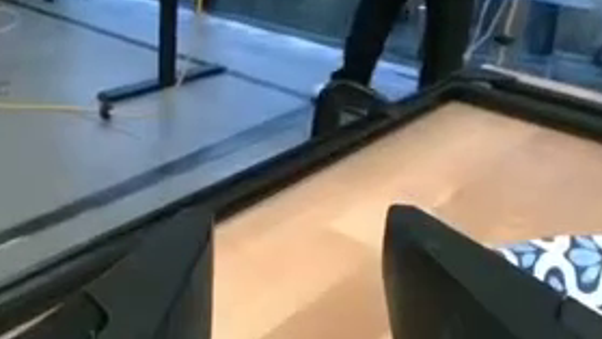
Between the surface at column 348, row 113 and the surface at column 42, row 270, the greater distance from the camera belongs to the surface at column 348, row 113.
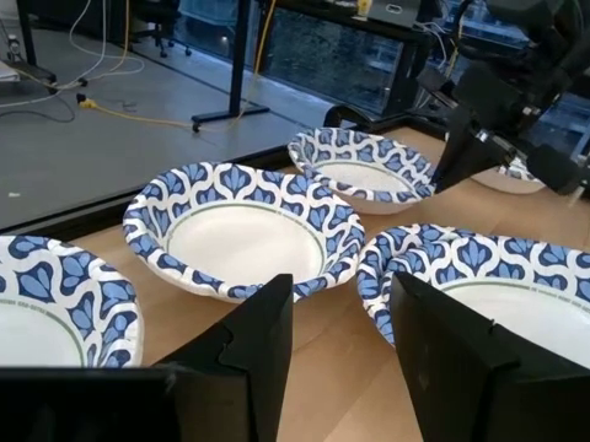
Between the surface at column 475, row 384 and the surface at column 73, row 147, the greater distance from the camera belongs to the surface at column 73, row 147.
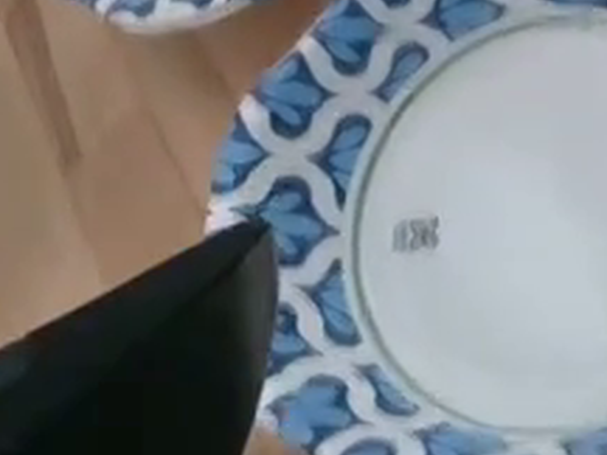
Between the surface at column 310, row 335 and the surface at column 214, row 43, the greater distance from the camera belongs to the surface at column 214, row 43.
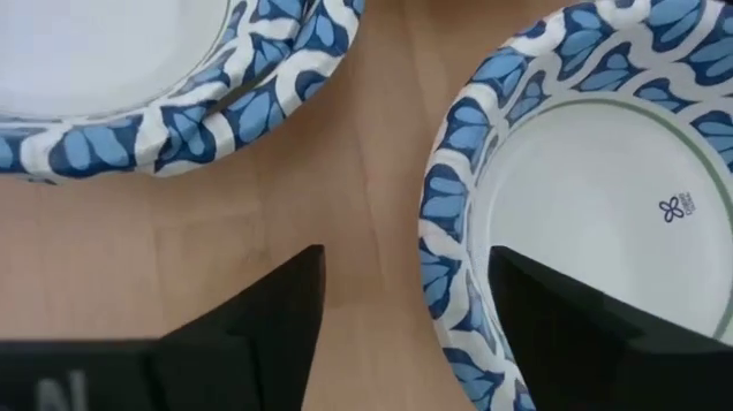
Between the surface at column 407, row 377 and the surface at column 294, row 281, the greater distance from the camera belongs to the surface at column 407, row 377.
